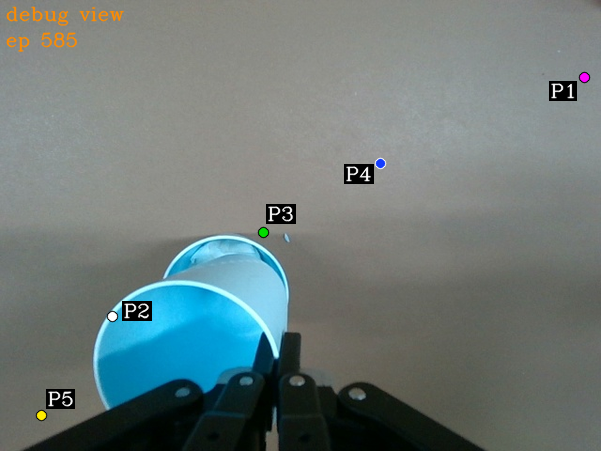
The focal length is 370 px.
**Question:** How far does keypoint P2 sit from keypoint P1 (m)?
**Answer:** 0.417

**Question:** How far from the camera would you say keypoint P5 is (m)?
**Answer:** 0.290

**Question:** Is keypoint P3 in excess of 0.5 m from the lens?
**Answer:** Nope

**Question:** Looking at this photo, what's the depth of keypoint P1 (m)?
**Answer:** 0.329

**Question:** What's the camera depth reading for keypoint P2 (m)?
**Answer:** 0.138

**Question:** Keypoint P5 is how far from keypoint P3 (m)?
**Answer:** 0.230

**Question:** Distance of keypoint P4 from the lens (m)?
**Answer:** 0.308

